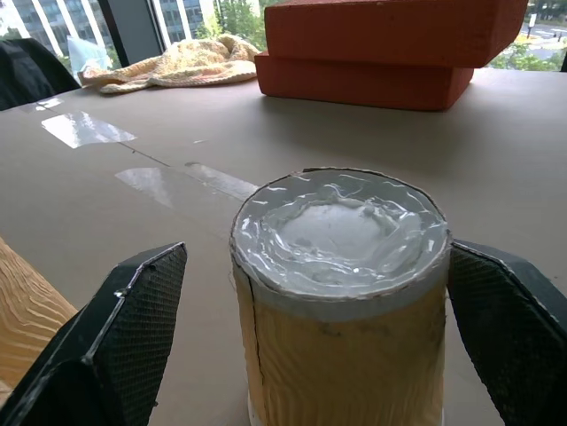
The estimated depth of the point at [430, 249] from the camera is 2.7in.
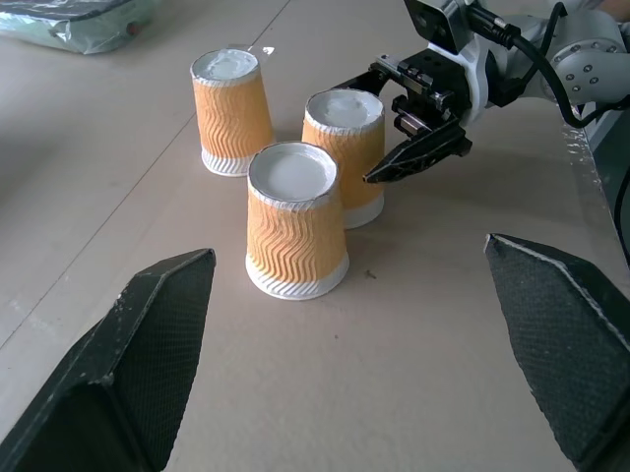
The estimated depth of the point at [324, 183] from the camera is 8.6in.
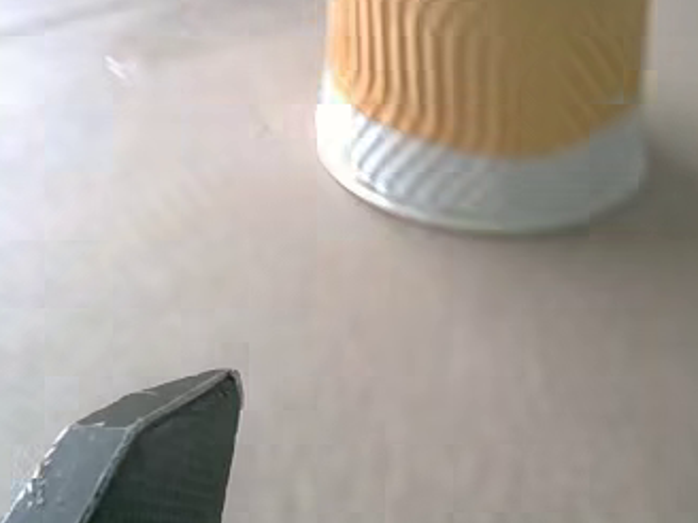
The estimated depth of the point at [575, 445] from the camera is 4.8in.
